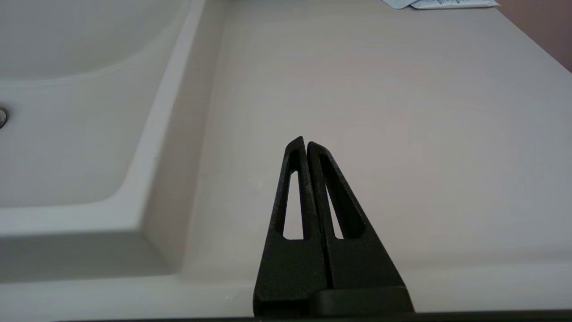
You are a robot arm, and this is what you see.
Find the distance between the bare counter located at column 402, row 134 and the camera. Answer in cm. The camera is 26.7 centimeters from the bare counter located at column 402, row 134.
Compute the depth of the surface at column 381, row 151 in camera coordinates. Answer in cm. Looks like 25.6 centimeters.
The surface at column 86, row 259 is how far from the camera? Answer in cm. 16.1 centimeters or so.
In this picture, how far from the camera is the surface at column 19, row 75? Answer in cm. Approximately 38.8 centimeters.
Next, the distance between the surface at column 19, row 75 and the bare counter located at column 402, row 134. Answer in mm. My estimate is 495 millimeters.
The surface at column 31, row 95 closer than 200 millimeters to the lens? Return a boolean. False
